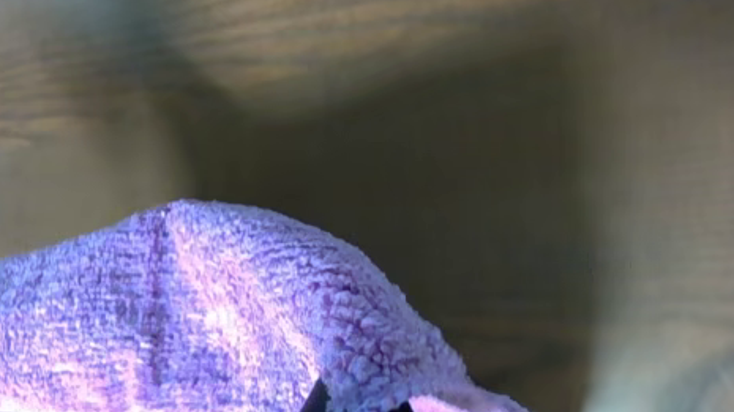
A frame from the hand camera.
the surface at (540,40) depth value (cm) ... 28
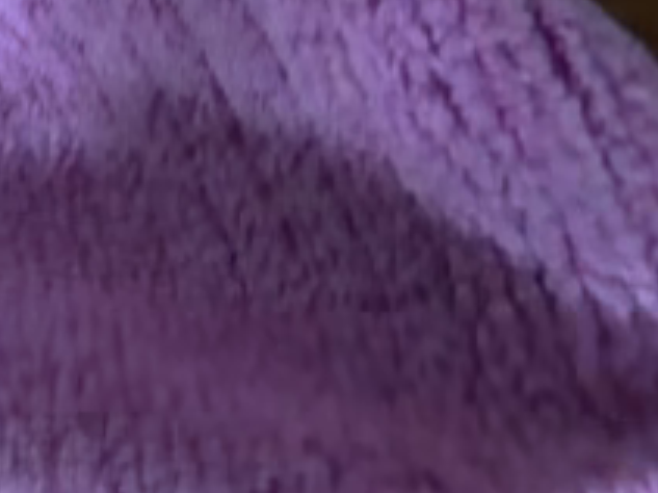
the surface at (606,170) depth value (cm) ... 10
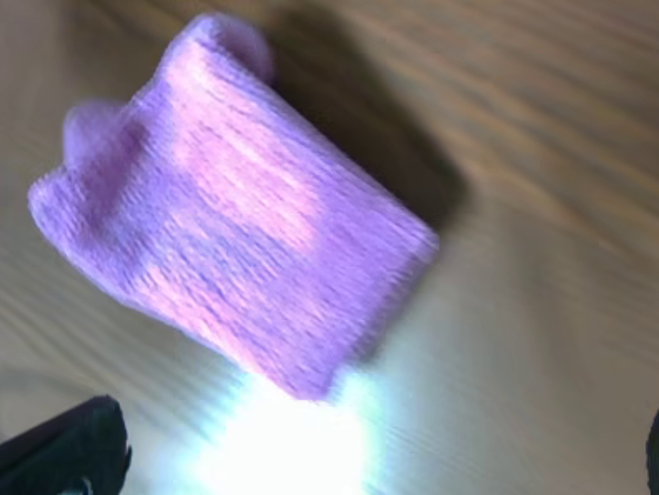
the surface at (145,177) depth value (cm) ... 24
